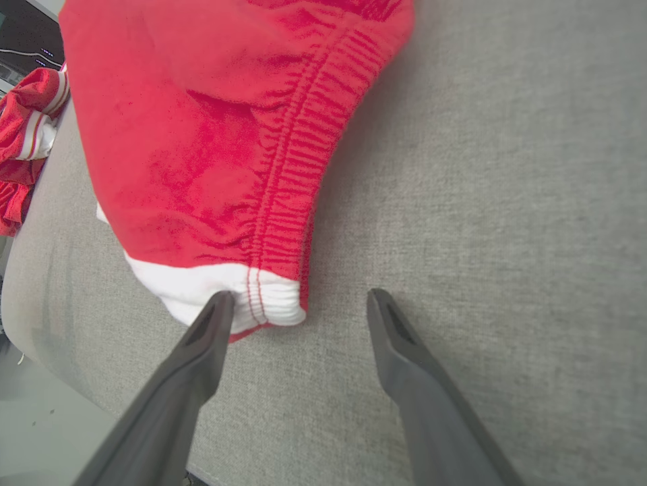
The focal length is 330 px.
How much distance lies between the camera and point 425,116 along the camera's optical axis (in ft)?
0.335

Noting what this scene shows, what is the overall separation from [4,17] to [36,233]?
1.202m

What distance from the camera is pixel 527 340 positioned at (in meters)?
0.076

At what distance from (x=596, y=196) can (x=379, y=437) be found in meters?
0.077

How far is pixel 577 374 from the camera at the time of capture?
70mm

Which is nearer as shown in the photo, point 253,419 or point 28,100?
point 253,419

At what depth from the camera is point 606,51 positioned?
8.1cm

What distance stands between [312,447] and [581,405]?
0.068 m

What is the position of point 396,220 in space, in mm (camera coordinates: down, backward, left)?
(-7, -100, -21)

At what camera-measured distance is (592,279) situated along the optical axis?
0.072 meters

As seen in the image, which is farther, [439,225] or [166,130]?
[166,130]

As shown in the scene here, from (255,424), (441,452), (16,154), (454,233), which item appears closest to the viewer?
(441,452)

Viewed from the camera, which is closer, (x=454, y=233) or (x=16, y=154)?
(x=454, y=233)

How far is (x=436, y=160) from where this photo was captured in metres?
0.097

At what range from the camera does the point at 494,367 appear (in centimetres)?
7.8

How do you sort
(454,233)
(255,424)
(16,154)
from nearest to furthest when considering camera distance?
1. (454,233)
2. (255,424)
3. (16,154)

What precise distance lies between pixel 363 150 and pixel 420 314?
0.056 meters

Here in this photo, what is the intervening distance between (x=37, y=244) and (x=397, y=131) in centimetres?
39.7

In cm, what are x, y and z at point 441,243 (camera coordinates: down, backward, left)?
(0.0, -9.1, -3.1)

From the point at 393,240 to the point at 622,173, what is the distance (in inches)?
2.05

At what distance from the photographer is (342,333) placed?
102 mm

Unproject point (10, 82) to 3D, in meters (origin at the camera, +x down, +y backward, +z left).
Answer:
(-0.602, -1.105, 1.169)

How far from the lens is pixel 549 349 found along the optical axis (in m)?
0.074
